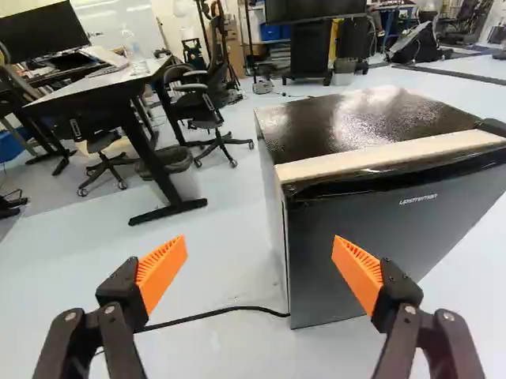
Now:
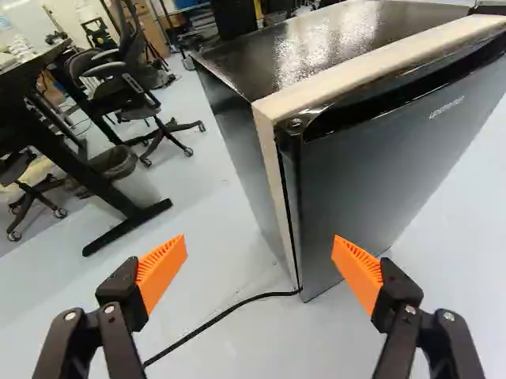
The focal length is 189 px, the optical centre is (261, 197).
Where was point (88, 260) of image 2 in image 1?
[132, 229]
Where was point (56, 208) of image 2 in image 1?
[121, 181]
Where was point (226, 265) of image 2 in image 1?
[234, 270]
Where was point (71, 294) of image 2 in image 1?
[110, 251]
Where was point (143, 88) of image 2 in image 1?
[214, 106]
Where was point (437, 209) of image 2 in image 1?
[454, 286]
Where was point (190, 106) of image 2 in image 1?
[246, 124]
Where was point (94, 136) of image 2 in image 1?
[165, 131]
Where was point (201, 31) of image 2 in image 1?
[275, 62]
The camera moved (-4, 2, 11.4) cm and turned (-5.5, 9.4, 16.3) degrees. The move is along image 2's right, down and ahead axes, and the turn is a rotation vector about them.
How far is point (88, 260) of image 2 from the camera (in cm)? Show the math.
In image 1: (132, 229)
Lens distortion: small
Corrected for the turn = (132, 229) rotated by (5.5, -9.4, -16.3) degrees = (99, 257)
Parallax in x = 99 - 88 = 11 px
Pixels from centre = 99 - 261 = -162 px
Depth = (focal length × move right - pixels from centre × move ahead) / parallax = (189 × (-4) - (-162) × 11.4) / 11 = (-756 - (-1846.8)) / 11 = 1090.8 / 11 = 99.2 cm
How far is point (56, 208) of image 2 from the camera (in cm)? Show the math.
In image 1: (121, 181)
Lens distortion: too large to triangulate
Depth by eye ≈ 126.7 cm
